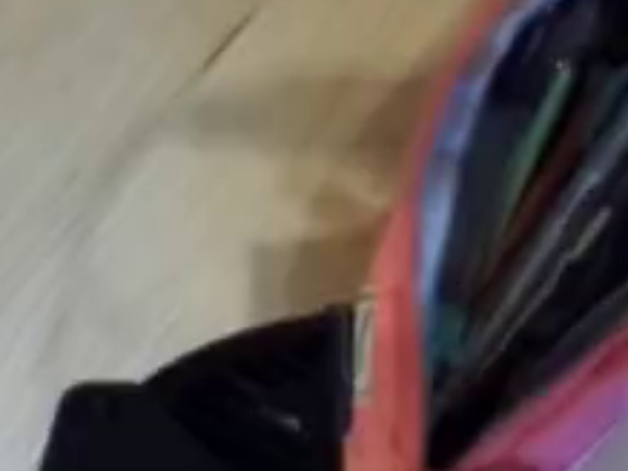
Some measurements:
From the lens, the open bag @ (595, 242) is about 32.2 cm away.
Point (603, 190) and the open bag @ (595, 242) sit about 1.7 cm from each other.
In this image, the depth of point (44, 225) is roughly 37.4 cm.
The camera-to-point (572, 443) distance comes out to 28.4 cm.
